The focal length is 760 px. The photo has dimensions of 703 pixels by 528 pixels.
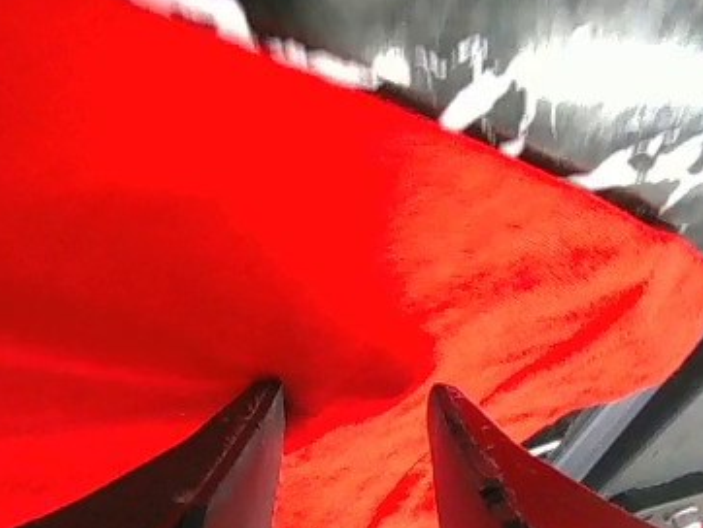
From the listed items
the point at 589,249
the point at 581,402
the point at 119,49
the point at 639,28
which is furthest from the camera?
the point at 581,402

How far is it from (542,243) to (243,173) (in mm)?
59

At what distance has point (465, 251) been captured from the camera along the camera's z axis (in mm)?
131

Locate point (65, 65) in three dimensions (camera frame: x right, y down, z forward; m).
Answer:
(-0.032, -0.022, 0.086)

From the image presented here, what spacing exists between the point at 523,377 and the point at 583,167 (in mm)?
59

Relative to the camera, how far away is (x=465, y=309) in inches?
5.57

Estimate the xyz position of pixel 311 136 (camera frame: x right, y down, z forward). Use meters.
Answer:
(-0.005, -0.017, 0.104)

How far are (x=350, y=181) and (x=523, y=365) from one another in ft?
0.247

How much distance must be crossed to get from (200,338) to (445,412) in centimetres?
4.3

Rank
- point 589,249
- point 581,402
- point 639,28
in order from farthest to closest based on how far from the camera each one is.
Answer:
point 581,402
point 589,249
point 639,28

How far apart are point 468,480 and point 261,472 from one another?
0.142 ft

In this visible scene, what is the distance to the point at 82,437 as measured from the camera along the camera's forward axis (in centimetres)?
13.8

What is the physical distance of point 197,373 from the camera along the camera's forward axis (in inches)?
5.27

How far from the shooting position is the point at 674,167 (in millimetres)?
137

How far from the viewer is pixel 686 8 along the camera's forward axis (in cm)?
10.9

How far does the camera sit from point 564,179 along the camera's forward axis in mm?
130

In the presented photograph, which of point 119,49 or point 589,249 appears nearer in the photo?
point 119,49

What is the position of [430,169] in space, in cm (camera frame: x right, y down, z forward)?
(1.2, -1.4, 11.5)

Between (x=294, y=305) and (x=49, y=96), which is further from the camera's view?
(x=294, y=305)

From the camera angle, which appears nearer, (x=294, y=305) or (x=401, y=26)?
(x=401, y=26)

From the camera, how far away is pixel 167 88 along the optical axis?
0.301ft

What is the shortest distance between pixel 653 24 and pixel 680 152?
33mm

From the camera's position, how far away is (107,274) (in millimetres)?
111
